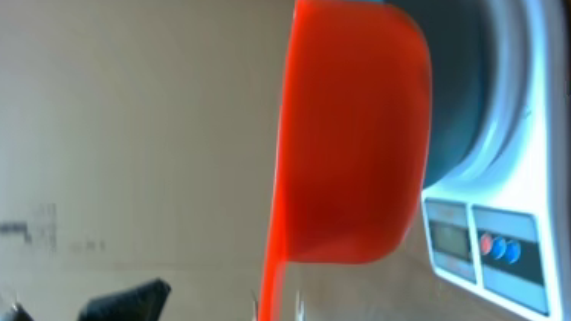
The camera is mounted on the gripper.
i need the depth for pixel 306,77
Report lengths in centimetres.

Its depth is about 8.8 centimetres.

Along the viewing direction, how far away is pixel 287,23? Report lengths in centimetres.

I'd estimate 105.2 centimetres.

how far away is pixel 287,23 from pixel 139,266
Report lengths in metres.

Approximately 0.618 metres.

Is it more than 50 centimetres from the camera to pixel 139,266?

Yes

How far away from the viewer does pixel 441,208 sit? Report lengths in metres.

That's 0.364 metres.

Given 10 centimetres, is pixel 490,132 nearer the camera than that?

No

